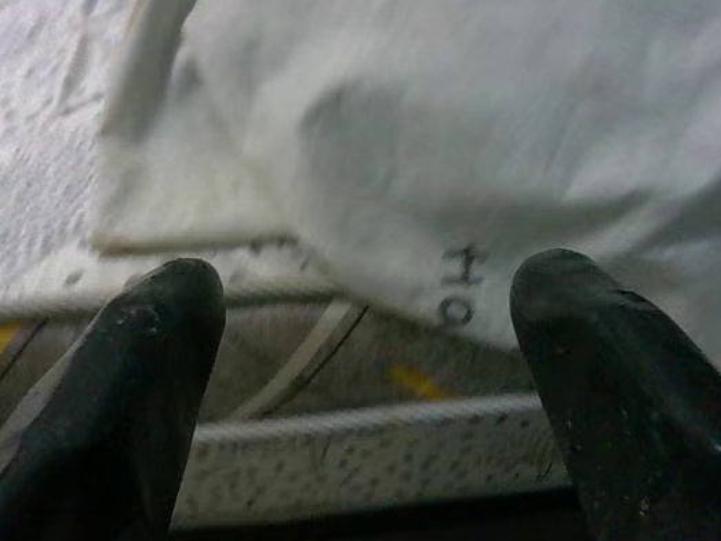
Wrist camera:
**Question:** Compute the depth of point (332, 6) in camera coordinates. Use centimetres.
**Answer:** 20.9 centimetres

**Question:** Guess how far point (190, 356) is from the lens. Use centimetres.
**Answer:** 8.4 centimetres

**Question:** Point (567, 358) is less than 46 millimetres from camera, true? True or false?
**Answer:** false

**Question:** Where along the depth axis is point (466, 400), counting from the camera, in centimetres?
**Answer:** 27.7 centimetres

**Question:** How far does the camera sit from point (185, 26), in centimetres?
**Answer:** 24.2 centimetres

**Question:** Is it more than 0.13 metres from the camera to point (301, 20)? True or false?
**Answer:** true

